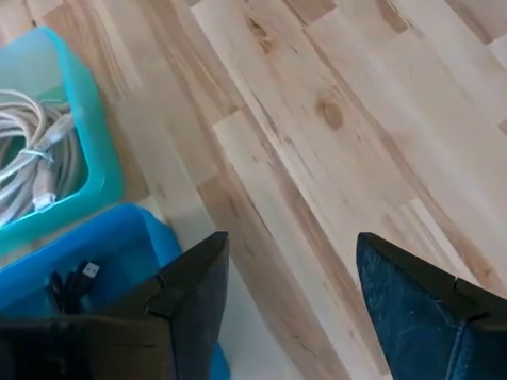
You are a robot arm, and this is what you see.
TCP move to the blue plastic bin at [34, 67] (L/R, U/D, F/B) (millimetres; positive means right and up and forward) = [-273, 59, 314]
